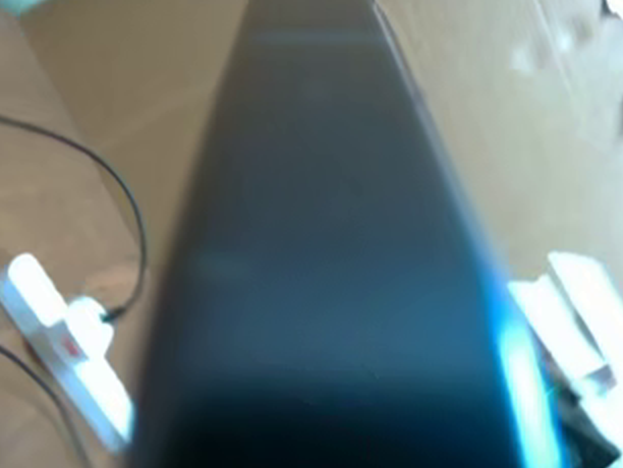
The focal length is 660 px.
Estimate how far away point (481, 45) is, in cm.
88.0
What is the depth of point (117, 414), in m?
0.637
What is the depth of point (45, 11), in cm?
93.4
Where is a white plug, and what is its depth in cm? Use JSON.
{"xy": [66, 328], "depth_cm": 58.2}
